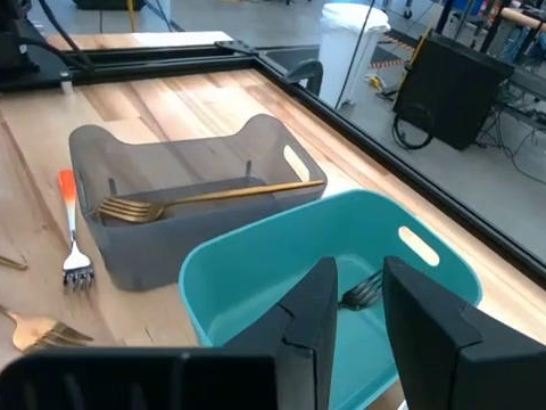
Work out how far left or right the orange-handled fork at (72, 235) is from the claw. left by 23.9 cm
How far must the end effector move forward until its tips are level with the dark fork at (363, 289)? 20.3 cm
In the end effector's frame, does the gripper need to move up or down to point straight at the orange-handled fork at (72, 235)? down
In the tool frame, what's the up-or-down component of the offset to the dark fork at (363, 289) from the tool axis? down by 14.0 cm
